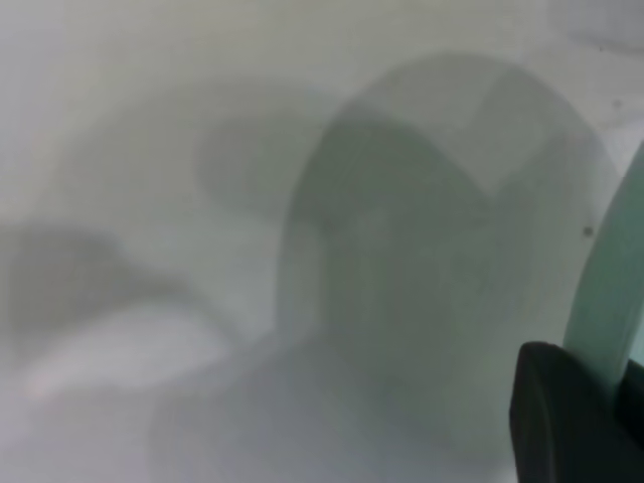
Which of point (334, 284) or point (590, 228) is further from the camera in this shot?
point (590, 228)

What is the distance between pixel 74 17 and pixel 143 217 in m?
0.048

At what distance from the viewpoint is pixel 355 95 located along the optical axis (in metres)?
0.189

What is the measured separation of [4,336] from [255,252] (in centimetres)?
6.2

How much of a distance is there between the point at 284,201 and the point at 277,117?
0.023 meters

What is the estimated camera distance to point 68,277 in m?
0.140

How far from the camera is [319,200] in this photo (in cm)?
17.7

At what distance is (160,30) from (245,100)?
0.027 metres

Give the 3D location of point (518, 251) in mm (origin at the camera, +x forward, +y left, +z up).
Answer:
(228, -70, -1)

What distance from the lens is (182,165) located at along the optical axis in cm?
15.6

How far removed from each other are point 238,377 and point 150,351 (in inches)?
0.98

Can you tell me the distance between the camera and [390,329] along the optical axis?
192mm

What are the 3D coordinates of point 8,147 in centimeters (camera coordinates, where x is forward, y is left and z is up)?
(13.4, 6.9, 2.2)

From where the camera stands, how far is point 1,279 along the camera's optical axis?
132 millimetres

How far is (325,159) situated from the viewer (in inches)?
7.05

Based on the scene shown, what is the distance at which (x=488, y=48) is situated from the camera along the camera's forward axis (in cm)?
22.5

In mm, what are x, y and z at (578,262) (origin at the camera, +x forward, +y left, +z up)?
(247, -99, -5)

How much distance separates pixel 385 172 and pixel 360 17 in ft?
0.158

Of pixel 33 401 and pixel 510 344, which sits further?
pixel 510 344

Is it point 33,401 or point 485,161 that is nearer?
point 33,401

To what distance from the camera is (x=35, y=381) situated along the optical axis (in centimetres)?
13.5

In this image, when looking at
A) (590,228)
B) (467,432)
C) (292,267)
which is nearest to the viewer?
(292,267)

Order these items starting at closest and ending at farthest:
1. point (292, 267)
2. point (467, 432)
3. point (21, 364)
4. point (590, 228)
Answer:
point (21, 364), point (292, 267), point (467, 432), point (590, 228)
